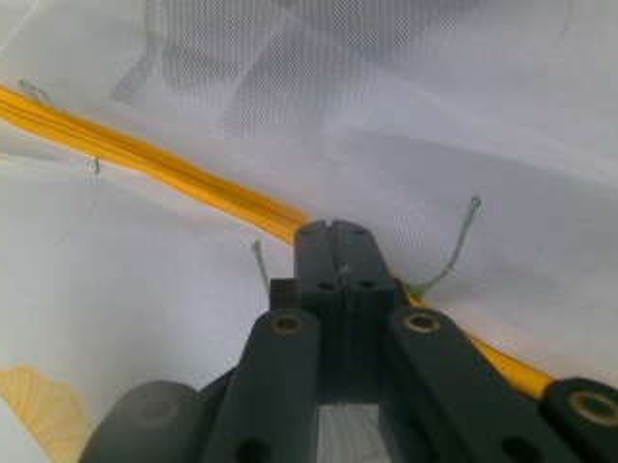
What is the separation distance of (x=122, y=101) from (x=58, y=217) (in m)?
0.064

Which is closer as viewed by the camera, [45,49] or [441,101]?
[441,101]

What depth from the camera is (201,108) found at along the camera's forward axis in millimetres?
189

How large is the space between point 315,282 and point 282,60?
132 millimetres

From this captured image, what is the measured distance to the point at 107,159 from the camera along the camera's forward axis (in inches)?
7.26

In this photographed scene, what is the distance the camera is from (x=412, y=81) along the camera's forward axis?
0.172 meters

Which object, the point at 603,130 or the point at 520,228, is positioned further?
the point at 603,130

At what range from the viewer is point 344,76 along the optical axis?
0.178 meters

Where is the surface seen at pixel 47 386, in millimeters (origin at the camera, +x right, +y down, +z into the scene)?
(-95, 57, 149)

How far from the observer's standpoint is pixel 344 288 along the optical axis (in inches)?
3.29

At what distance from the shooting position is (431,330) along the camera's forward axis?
0.071m

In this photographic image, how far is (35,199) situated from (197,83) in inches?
3.57

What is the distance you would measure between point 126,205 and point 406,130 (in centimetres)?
11.7

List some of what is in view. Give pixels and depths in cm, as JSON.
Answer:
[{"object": "orange zipper", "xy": [80, 130], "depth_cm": 19.4}]

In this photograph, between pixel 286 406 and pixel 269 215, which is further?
pixel 269 215

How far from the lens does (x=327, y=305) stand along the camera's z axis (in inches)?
3.17

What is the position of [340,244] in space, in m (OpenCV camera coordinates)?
(0.008, 0.003, 0.101)

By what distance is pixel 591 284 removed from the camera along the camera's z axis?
102 millimetres
